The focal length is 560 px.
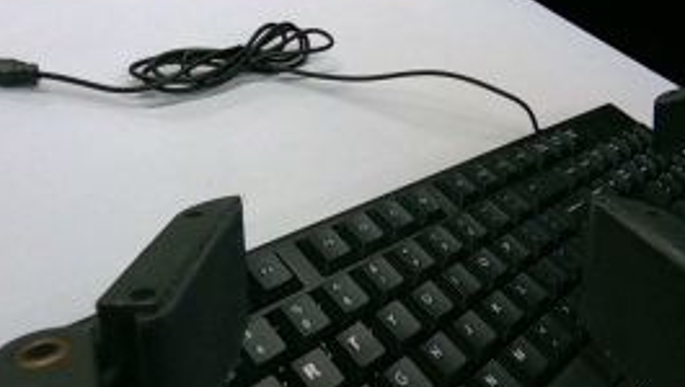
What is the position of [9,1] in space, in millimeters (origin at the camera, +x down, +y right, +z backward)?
(-113, -195, -337)

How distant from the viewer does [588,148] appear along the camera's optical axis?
1.118ft

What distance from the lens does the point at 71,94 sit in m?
0.29

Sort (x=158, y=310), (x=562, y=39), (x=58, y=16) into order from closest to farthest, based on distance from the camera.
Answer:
(x=158, y=310)
(x=58, y=16)
(x=562, y=39)

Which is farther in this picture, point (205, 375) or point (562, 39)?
point (562, 39)

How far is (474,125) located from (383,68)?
77mm

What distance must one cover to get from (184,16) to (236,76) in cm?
8.0

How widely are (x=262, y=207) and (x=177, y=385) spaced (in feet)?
0.62

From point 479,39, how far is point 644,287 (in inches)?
17.05

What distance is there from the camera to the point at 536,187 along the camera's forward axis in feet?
0.95

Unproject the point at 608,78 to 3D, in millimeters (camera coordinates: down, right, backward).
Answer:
(-104, 240, -491)

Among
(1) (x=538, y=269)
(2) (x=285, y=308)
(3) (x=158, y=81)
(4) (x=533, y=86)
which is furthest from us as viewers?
(4) (x=533, y=86)

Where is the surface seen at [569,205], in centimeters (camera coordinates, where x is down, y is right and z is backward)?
(0.6, 11.9, -28.6)

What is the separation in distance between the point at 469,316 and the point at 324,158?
12.4cm

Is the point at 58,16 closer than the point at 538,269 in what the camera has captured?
No

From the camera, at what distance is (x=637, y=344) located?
84 millimetres

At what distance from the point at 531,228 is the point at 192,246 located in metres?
0.21

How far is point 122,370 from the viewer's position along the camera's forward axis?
6.9 cm

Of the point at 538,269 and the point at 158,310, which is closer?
the point at 158,310

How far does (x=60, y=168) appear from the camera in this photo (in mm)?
246

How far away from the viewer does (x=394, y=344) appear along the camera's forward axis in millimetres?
195

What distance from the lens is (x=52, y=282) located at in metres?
0.20

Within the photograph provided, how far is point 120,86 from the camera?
289mm
